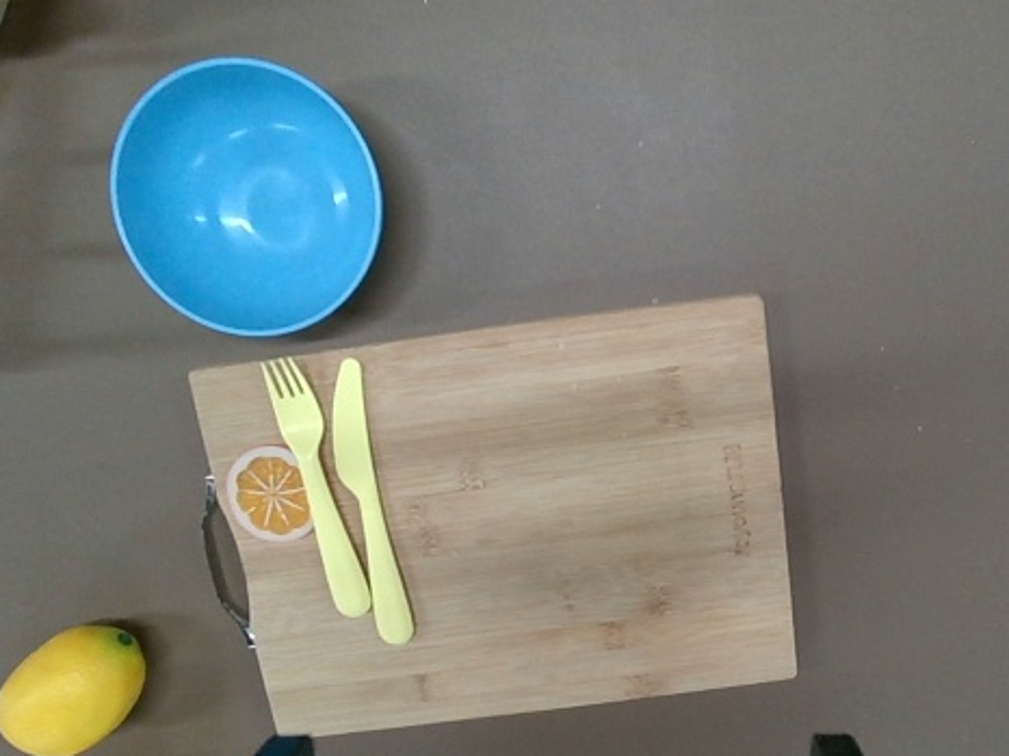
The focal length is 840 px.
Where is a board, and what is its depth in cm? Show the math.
Pixel: (570, 516)
Opposite edges: (241, 554), (780, 485)
Apparent size = √((780 − 241)² + (554 − 485)²) = 543 px
Actual size ≈ 32.1 cm
Distance from the camera = focal length × actual size / apparent size = 840 × 32.1 / 543 = 49.7 cm
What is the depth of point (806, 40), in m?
0.449
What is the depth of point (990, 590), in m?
0.518
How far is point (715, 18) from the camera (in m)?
0.447
